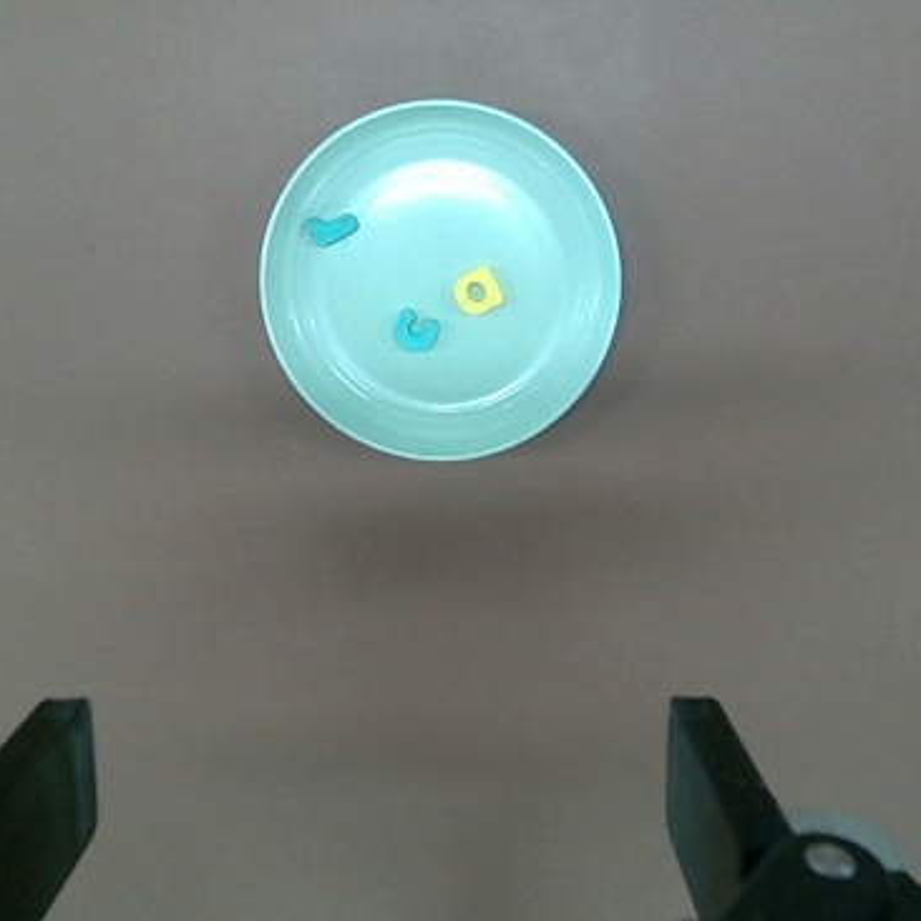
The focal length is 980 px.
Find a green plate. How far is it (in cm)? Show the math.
Position in the image: (441, 270)
Edges: (313, 154), (568, 408)
Apparent size = √((568 - 313)² + (408 - 154)²) = 360 px
Physical size ≈ 19.7 cm
Depth = focal length · physical size / apparent size = 980 · 19.7 / 360 = 53.6 cm
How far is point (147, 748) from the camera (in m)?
0.608
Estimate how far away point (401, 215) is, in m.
0.549
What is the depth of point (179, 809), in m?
0.614
